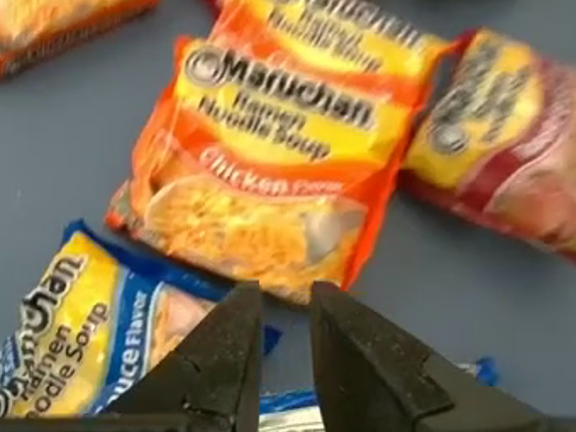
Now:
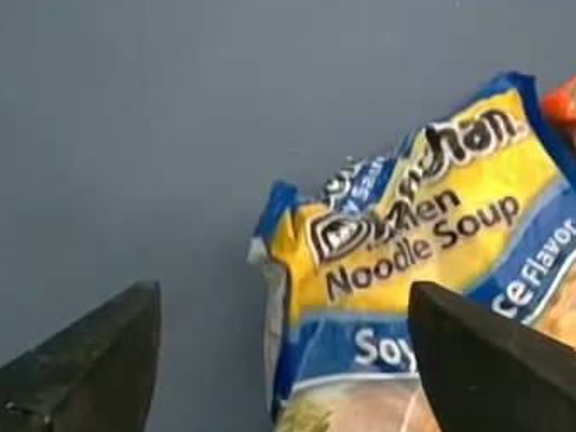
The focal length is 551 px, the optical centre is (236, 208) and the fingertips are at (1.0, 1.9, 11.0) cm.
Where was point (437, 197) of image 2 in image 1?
[58, 334]
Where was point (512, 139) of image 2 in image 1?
[79, 270]
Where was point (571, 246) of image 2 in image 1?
[147, 305]
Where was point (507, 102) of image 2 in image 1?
[71, 246]
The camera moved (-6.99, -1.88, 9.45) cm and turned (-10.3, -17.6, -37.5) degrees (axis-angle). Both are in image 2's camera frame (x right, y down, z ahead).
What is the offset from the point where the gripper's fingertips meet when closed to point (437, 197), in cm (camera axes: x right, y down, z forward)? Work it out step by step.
In image 1: (58, 334)
Lens distortion: small
Without the rotation = (58, 334) rotated by (10.3, 17.6, 37.5) degrees = (217, 162)
Parallax in x = 217 - 437 = -220 px
Pixels from centre = 217 - 236 = -19 px
Depth = (focal length × move right - pixels from centre × move ahead) / parallax = (551 × (-6.99) - (-19) × 9.45) / (-220) = (-3851.49 - (-179.55)) / (-220) = -3671.94 / (-220) = 16.7 cm
Right of the camera = (x - centre x) × depth / focal length = (437 - 236) × 16.7 / 551 = 6.1 cm
Down from the camera = (y - centre y) × depth / focal length = (197 - 208) × 16.7 / 551 = -0.3 cm
Offset = (right, down, depth) - fingertips = (6.1, -0.3, 16.7) - (1.0, 1.9, 11.0) = (5.1, -2.2, 5.7) cm
Between the fingers? no
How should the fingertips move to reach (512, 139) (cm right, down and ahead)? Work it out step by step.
In image 1: (79, 270)
Lens distortion: small
Without the rotation = (79, 270) rotated by (10.3, 17.6, 37.5) degrees = (267, 124)
Parallax in x = 267 - 512 = -245 px
Pixels from centre = 267 - 236 = 31 px
Depth = (focal length × move right - pixels from centre × move ahead) / parallax = (551 × (-6.99) - 31 × 9.45) / (-245) = (-3851.49 - 292.95) / (-245) = -4144.44 / (-245) = 16.9 cm
Right of the camera = (x - centre x) × depth / focal length = (512 - 236) × 16.9 / 551 = 8.5 cm
Down from the camera = (y - centre y) × depth / focal length = (139 - 208) × 16.9 / 551 = -2.1 cm
Offset = (right, down, depth) - fingertips = (8.5, -2.1, 16.9) - (1.0, 1.9, 11.0) = (7.5, -4.0, 5.9) cm
Between the fingers? no
